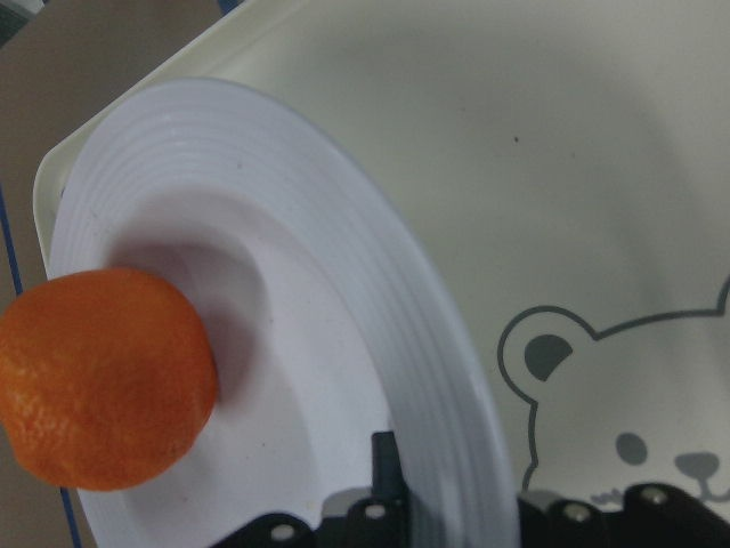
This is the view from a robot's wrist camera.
* **deeper object, the spot at pixel [34, 129] vs the spot at pixel [298, 145]:** the spot at pixel [34, 129]
* **range to the spot at pixel [140, 263]:** 19 centimeters
* **the spot at pixel [641, 424] range from camera:** 17 centimeters
